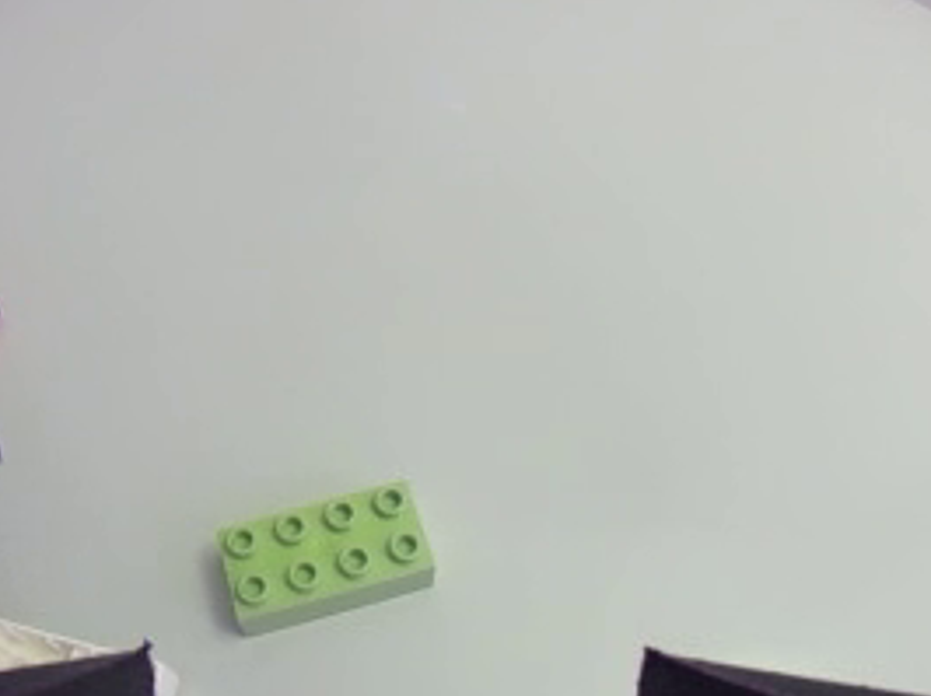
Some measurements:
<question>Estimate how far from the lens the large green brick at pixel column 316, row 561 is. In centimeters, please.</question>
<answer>23.9 centimeters.</answer>
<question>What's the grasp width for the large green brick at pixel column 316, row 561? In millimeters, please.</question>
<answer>34 millimeters.</answer>
